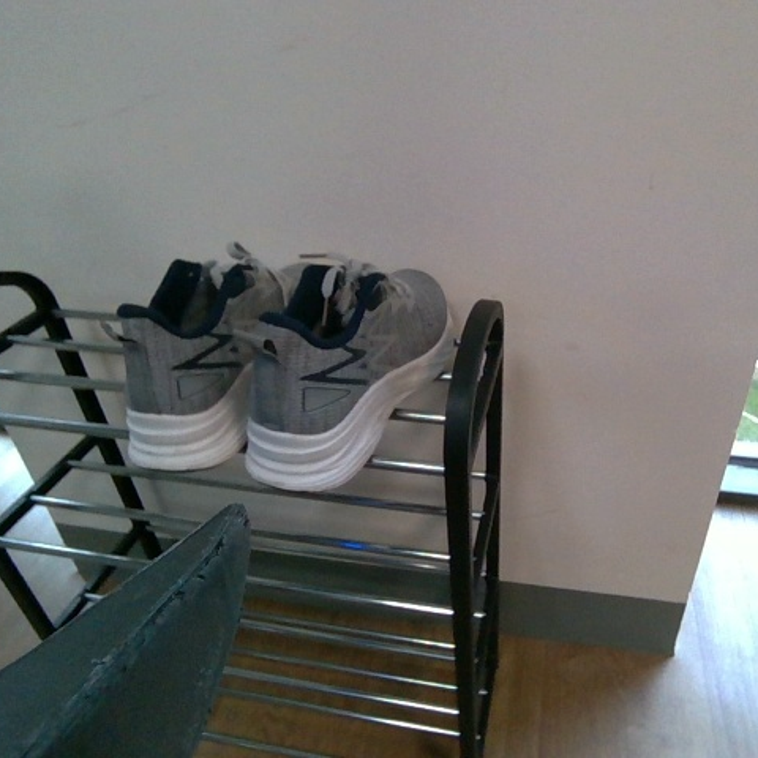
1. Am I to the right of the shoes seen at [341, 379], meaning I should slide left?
Yes
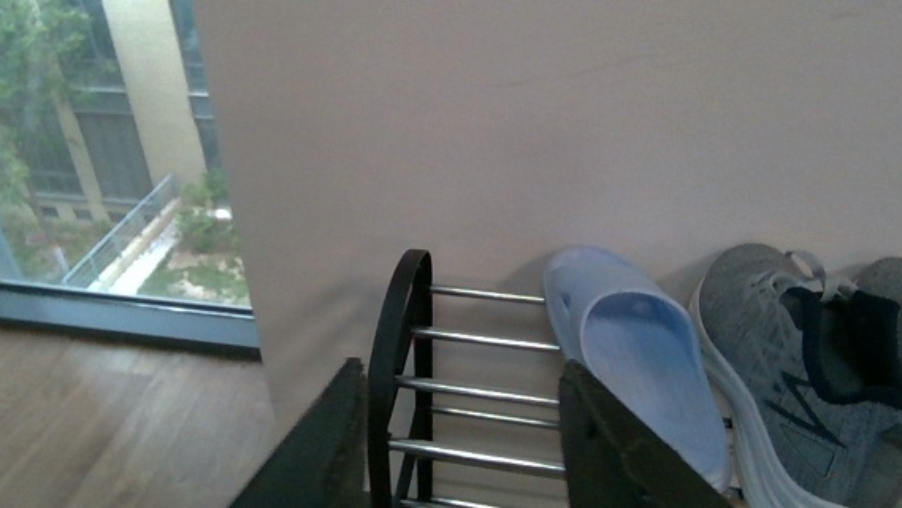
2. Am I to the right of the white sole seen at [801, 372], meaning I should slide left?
No
